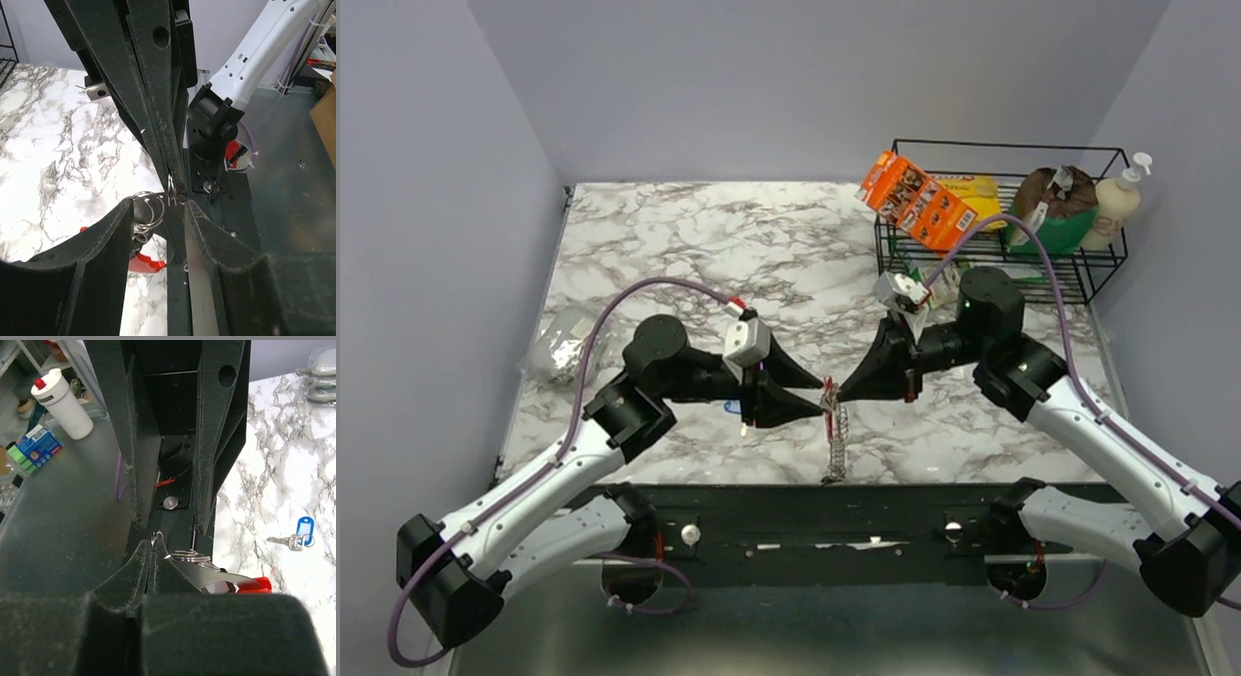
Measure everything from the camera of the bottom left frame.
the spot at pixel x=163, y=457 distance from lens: 0.513 m
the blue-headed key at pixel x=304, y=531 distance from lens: 0.416 m
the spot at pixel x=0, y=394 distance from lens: 2.470 m
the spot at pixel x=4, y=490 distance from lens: 0.748 m
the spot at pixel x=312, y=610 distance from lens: 0.357 m
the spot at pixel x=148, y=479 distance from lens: 0.173 m
